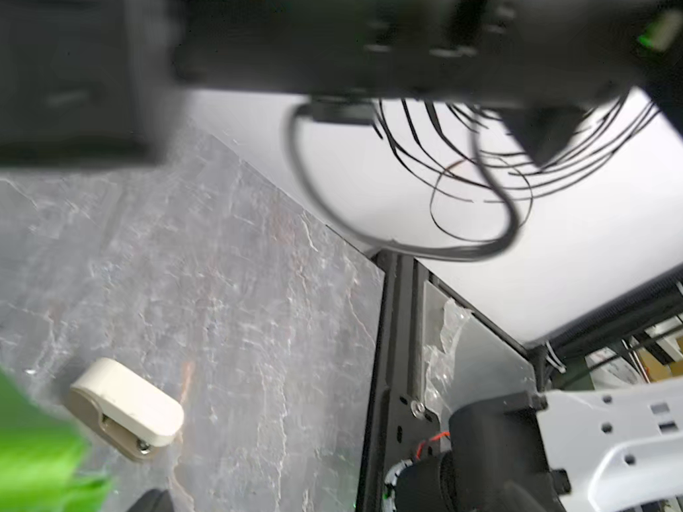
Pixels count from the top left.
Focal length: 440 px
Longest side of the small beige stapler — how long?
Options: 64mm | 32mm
64mm
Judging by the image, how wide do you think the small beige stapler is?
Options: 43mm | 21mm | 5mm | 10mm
43mm
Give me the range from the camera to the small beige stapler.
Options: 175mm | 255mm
255mm
